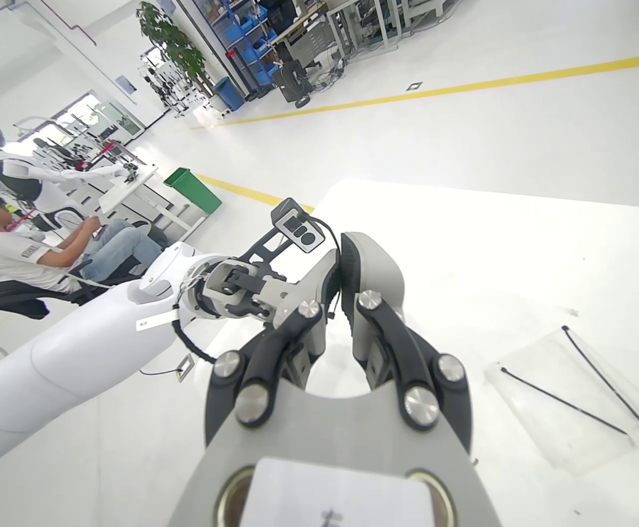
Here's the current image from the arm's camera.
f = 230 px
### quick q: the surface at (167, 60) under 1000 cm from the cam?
yes

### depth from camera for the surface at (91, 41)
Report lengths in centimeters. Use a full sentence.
Relative to the camera, the surface at (91, 41) sits at a depth of 413.0 cm.

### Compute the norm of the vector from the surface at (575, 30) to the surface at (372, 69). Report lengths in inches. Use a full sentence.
Measured in 3D, the distance from the surface at (575, 30) to the surface at (372, 69) is 77.1 in.

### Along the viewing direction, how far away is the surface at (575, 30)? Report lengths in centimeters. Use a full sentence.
Measured from the camera, the surface at (575, 30) is 160.6 cm away.

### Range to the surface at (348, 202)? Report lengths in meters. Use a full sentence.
From where the picture was taken, the surface at (348, 202) is about 0.562 m away.

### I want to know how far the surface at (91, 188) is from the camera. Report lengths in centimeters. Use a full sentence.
The surface at (91, 188) has a depth from the camera of 256.1 cm.

